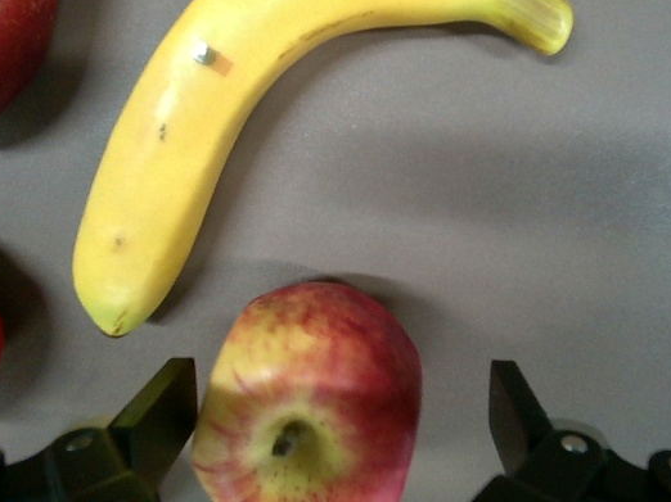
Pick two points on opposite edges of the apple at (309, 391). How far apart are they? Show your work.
Actual size ≈ 6.1 cm
Edges: (206, 391), (420, 391)
Size in pixels = 420 − 206 = 214 px
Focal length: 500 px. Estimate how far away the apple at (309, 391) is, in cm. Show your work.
Depth = focal length × actual size ÷ size in pixels = 500 × 6.1 ÷ 214 = 14.3 cm
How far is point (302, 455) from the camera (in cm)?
13.6
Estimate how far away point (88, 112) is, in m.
0.190
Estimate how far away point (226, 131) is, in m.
0.158
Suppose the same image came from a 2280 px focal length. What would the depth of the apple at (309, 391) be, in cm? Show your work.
Depth = focal length × actual size ÷ size in pixels = 2280 × 6.1 ÷ 214 = 65.0 cm
